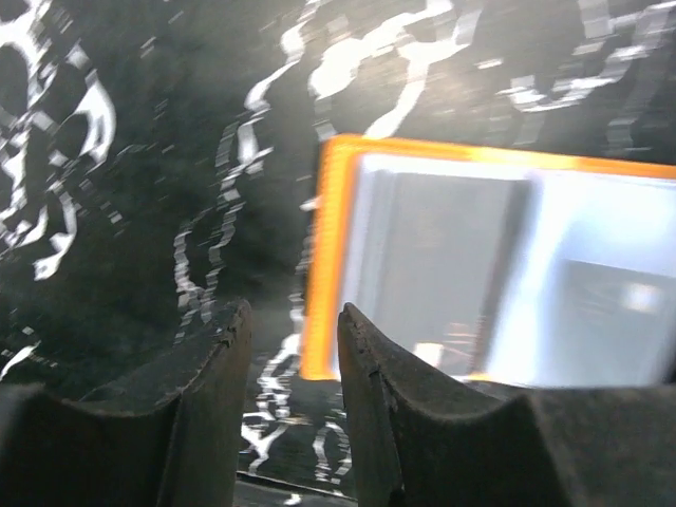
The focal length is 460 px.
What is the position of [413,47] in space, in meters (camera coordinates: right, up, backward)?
(0.027, 0.075, -0.168)

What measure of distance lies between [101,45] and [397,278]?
0.142 meters

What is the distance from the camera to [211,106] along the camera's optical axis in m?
0.162

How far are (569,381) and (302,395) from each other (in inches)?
4.66

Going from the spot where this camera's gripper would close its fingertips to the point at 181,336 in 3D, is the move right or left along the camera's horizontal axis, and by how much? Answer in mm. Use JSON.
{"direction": "left", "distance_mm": 52}

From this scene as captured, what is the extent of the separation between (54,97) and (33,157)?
24 millimetres

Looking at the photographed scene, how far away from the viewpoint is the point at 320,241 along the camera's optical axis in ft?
0.611

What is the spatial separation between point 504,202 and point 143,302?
0.503 feet

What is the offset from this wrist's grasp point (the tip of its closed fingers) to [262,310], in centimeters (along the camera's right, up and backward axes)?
(-1.7, -0.5, -4.3)

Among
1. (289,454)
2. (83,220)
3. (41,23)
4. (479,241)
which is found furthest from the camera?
(289,454)

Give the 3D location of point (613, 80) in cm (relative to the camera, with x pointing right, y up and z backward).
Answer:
(10.6, 6.7, -18.5)

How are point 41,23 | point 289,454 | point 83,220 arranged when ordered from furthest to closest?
1. point 289,454
2. point 83,220
3. point 41,23

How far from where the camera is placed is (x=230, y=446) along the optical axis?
10.2 centimetres

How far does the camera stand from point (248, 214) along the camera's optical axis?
0.583 ft

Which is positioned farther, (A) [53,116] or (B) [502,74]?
(B) [502,74]

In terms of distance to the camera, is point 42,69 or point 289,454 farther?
point 289,454

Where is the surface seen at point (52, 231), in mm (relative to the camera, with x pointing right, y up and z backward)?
(-110, 8, -167)

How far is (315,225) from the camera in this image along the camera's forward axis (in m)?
0.184

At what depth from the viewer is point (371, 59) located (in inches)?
6.58

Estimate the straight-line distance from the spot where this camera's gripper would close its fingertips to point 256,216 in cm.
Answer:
4.8

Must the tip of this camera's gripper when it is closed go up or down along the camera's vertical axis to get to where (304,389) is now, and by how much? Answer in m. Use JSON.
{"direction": "down", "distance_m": 0.043}

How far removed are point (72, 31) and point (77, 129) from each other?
0.107ft

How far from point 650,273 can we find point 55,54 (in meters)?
0.245

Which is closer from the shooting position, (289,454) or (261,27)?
(261,27)

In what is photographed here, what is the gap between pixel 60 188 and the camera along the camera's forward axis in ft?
0.532

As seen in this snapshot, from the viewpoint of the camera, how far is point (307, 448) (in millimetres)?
219

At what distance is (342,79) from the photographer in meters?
0.168
